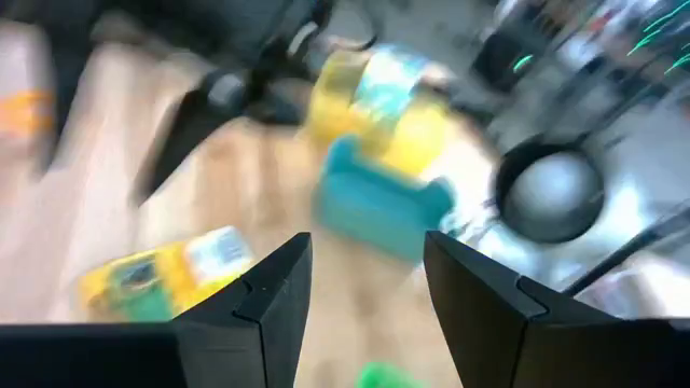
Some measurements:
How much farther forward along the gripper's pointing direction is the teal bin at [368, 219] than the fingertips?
21.2 centimetres
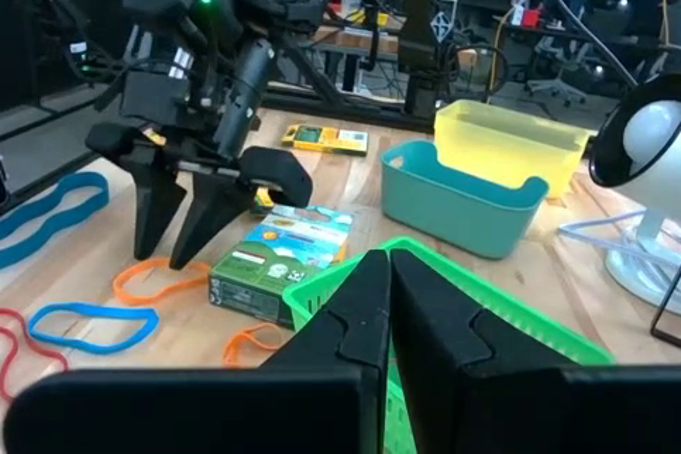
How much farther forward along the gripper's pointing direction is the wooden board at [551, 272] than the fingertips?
27.3 centimetres
